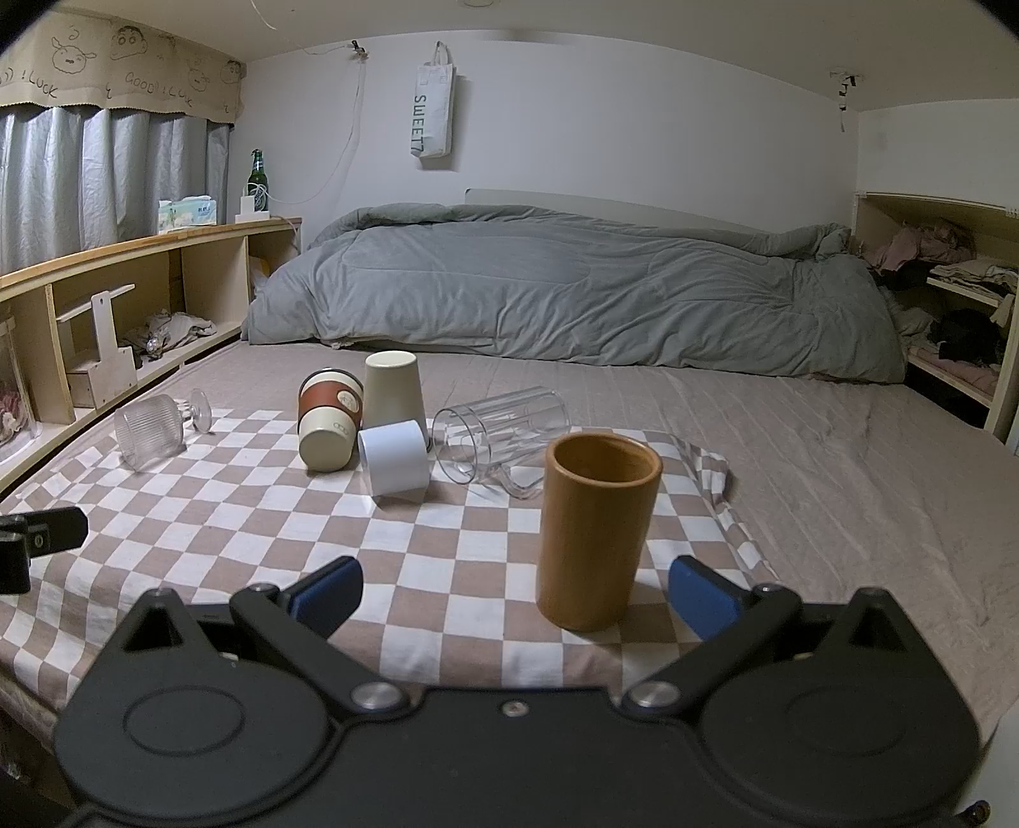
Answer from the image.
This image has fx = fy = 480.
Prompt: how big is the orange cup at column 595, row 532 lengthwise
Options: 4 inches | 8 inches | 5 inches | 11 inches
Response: 5 inches

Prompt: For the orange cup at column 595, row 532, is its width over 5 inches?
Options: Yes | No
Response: No

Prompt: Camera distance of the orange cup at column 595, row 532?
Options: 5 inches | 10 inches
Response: 10 inches

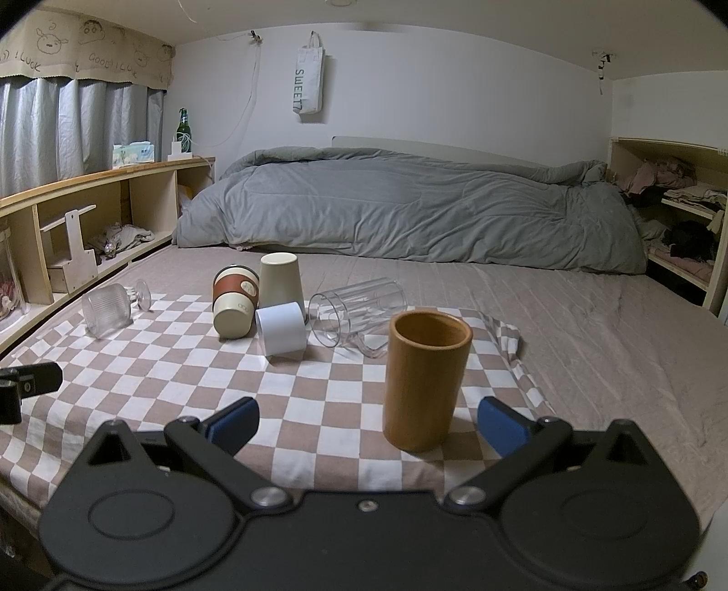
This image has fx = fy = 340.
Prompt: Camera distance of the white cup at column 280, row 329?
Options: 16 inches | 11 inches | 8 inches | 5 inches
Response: 16 inches

